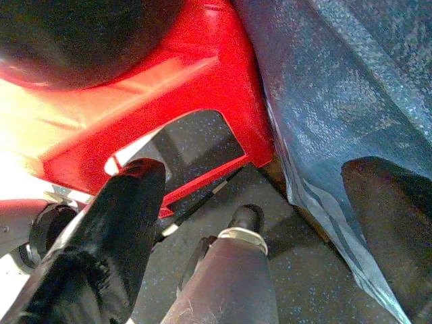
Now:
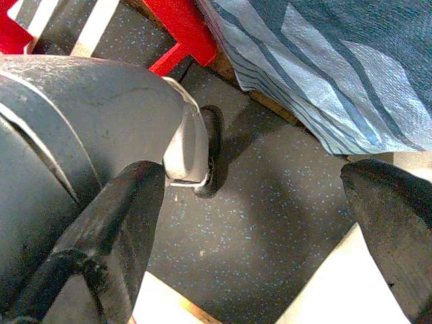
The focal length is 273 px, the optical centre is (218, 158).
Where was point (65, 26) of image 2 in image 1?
hidden
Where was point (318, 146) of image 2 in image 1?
[349, 274]
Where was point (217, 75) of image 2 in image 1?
[268, 179]
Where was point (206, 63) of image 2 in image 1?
[261, 165]
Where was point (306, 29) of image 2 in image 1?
hidden
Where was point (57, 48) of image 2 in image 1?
hidden
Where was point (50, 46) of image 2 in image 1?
hidden
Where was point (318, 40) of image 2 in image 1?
hidden
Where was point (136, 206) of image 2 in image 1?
on the gripper
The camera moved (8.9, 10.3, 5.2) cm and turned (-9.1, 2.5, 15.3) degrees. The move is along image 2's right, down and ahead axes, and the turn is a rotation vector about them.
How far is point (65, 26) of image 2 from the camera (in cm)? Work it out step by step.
Same point in image 1: hidden, so can't triangulate
Depth by eye ≈ 63.7 cm
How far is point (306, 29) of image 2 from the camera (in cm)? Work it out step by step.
Same point in image 1: hidden, so can't triangulate
Depth by eye ≈ 21.3 cm
